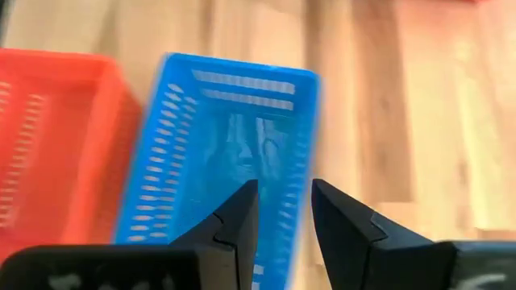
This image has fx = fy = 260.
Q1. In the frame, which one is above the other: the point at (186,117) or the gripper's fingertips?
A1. the point at (186,117)

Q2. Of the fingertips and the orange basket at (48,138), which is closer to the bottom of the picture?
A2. the fingertips

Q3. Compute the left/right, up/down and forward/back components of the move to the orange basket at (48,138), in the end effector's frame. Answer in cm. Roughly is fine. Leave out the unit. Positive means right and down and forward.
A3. [-21, 2, 13]

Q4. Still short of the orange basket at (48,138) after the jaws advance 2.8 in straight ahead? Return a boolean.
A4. true

